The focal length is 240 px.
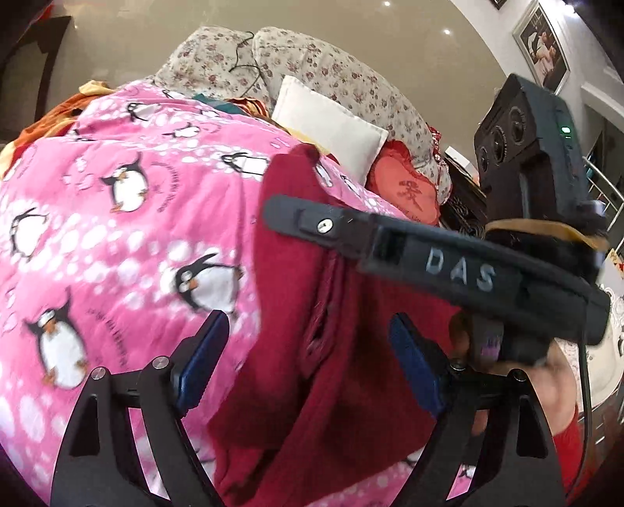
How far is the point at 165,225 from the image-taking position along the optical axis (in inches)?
5.94

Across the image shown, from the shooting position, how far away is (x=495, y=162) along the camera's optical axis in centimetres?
9.6

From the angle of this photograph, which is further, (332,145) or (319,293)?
(332,145)

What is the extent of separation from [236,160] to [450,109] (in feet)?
4.82

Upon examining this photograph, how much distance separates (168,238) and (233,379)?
107mm

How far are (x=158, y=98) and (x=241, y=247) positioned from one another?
14.04 inches

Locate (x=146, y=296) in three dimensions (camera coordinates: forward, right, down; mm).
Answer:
(128, -105, 27)

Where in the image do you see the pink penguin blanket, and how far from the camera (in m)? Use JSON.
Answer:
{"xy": [116, 234], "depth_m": 0.132}

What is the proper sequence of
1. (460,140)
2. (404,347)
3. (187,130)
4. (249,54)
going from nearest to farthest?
(404,347) < (187,130) < (249,54) < (460,140)

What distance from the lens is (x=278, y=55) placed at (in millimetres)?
583

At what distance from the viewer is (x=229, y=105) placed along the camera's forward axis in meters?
0.48

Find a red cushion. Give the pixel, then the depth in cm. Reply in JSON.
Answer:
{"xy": [409, 187], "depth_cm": 84.8}

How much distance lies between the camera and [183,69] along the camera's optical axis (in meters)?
0.51

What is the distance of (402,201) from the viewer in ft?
2.71

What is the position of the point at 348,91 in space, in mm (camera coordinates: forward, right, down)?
(706, 142, -583)

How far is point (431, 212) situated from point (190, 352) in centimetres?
98.7

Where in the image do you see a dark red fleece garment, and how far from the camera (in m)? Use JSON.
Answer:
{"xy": [312, 351], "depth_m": 0.100}

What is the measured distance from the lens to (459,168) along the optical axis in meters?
1.19

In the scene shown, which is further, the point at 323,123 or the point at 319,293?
the point at 323,123

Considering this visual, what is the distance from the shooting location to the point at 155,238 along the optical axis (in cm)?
14.5
